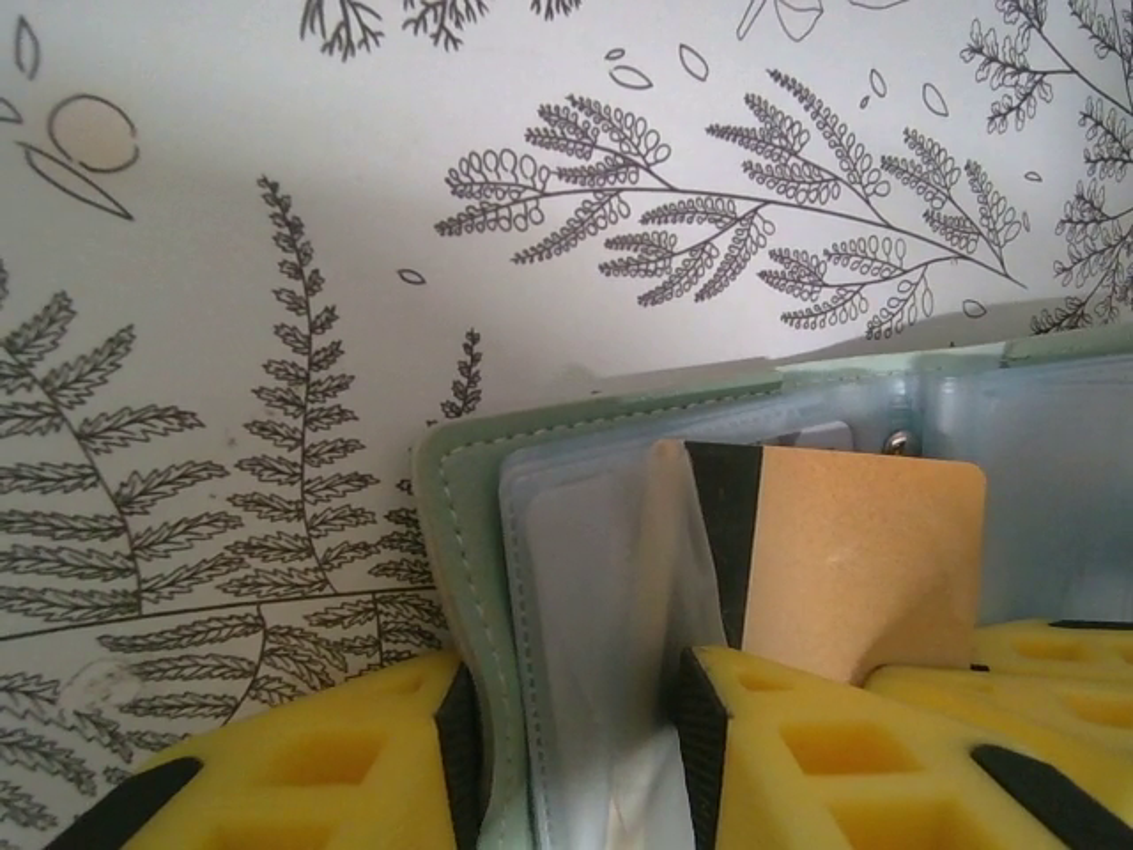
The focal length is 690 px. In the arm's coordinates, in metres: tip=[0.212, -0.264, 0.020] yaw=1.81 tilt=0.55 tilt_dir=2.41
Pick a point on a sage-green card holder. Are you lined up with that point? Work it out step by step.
Sage-green card holder: pixel (462, 530)
Spot straight below the gripper: (585, 678)
Gap right in the picture ~ -0.016 m
Gap up in the picture ~ 0.023 m
Picture right, in the arm's axes = (cos(yaw), sin(yaw)) = (cos(1.81), sin(1.81)) = (-0.237, 0.972)
Picture up, in the arm's axes = (-sin(yaw), cos(yaw)) = (-0.972, -0.237)
Move = gap right * picture right + gap up * picture up = -0.016 * (-0.237, 0.972) + 0.023 * (-0.972, -0.237) = (-0.019, -0.021) m
New position = tip + move = (0.212, -0.264) + (-0.019, -0.021) = (0.193, -0.285) m
Length of the move = sqrt((-0.019)**2 + (-0.021)**2) = 0.028 m
Lined up (within 0.02 m)? 0.028 >= 0.02, so no
